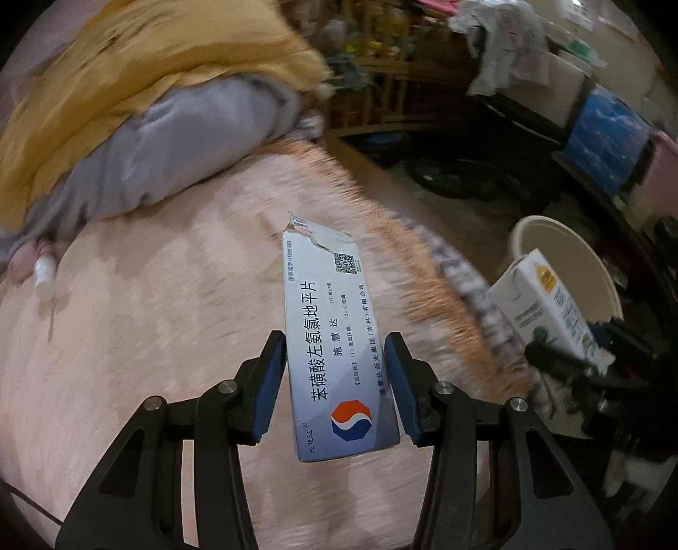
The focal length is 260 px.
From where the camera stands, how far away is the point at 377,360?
11.4 cm

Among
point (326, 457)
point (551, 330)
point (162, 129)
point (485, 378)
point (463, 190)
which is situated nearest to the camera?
point (326, 457)

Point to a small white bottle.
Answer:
(44, 277)

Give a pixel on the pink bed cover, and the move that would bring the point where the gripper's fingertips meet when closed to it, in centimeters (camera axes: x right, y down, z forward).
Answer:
(170, 338), offset (-16.0, 2.5, 8.2)

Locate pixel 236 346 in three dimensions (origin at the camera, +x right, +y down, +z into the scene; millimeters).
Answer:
(-84, 59, 204)

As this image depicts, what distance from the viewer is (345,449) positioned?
0.089 m

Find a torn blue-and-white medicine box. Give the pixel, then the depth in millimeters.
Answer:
(330,338), 111 millimeters

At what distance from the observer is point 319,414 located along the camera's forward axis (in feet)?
0.310

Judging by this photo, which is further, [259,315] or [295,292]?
[259,315]

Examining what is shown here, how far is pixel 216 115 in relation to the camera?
24.7cm

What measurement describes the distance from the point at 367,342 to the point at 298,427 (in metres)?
0.049

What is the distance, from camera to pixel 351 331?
116mm

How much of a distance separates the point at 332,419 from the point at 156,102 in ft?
1.207

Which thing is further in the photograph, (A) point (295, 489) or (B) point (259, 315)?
(B) point (259, 315)

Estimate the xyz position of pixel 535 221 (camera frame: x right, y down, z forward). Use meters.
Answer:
(0.320, -0.088, 0.322)

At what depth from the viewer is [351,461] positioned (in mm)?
147

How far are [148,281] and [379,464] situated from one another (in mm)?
297

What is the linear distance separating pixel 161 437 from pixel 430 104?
1366 mm

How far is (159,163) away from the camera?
9.02 inches

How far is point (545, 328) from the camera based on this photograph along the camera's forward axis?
119mm
